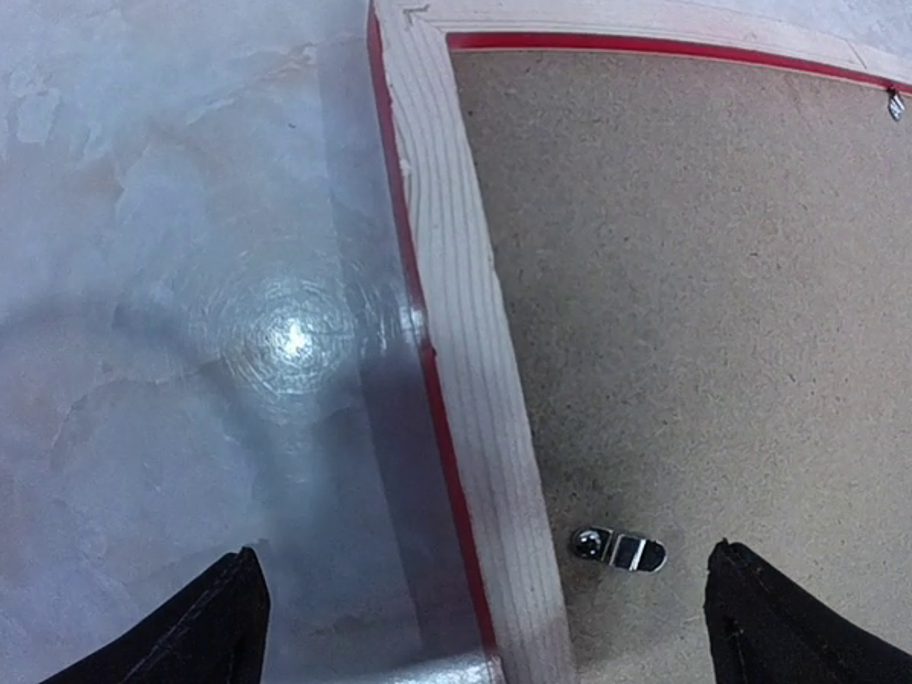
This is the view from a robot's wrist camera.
[request] In a straight line, how far is the small metal clip @ 621,550 from the fingertips? Answer in a sentence.
[reply] The gap is 1.3 inches.
